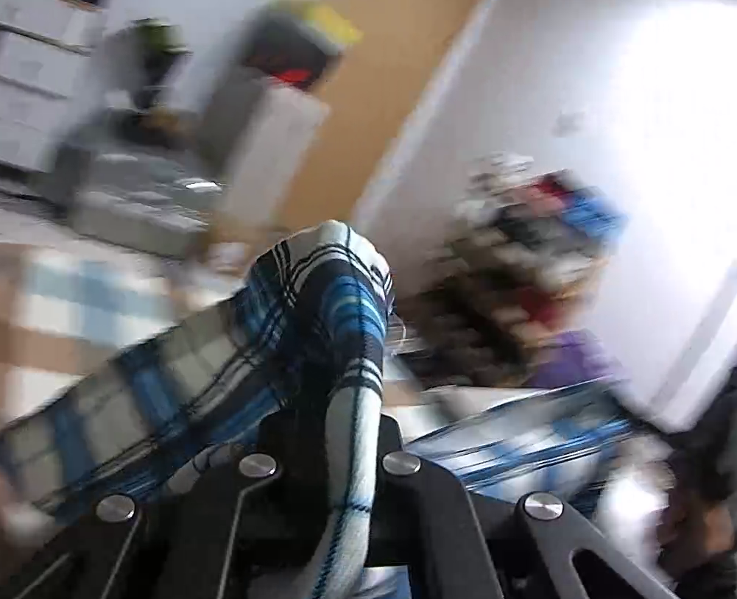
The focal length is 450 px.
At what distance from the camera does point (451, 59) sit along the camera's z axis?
238.5 centimetres

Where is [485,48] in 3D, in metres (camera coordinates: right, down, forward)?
(0.708, -1.423, 2.271)

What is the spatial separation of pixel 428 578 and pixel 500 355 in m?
1.585

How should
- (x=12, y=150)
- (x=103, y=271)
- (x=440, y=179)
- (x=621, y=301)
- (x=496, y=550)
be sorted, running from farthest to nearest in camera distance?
1. (x=440, y=179)
2. (x=621, y=301)
3. (x=12, y=150)
4. (x=103, y=271)
5. (x=496, y=550)

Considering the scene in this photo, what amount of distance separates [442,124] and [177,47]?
1.529 meters

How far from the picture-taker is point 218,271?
1.546 metres

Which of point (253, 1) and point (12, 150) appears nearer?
point (12, 150)

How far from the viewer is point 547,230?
148.6 cm

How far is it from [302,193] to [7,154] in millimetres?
1513

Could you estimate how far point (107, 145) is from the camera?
3.689 ft

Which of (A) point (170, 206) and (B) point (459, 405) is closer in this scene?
(B) point (459, 405)

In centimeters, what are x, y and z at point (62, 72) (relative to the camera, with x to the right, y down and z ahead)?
(-93.4, -69.3, 103.9)

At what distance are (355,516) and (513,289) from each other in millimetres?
1588

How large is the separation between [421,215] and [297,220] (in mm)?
672

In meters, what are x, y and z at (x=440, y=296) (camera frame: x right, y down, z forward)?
(0.290, -0.011, 1.816)

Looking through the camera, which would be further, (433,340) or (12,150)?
(433,340)

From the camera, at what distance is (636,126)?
5.330 feet

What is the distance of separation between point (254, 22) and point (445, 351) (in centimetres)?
161.4

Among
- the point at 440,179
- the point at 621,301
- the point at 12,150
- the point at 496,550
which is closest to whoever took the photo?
the point at 496,550

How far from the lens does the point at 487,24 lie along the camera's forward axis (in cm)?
226.3

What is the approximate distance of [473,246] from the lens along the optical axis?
172.4cm

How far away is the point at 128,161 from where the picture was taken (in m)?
1.129

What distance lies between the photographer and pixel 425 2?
2065 mm
